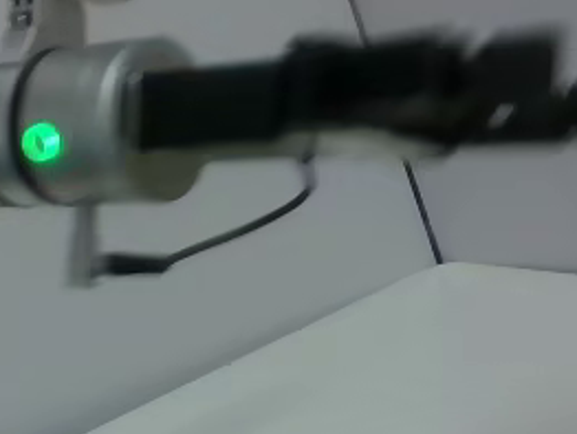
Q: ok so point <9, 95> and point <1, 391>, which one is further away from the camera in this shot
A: point <1, 391>
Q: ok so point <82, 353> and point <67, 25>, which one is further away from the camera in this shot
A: point <82, 353>
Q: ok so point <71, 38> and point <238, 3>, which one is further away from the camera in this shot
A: point <238, 3>
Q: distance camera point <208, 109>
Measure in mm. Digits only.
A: 439
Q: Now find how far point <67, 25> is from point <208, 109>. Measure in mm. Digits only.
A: 98
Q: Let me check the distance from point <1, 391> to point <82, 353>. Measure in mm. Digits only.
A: 62
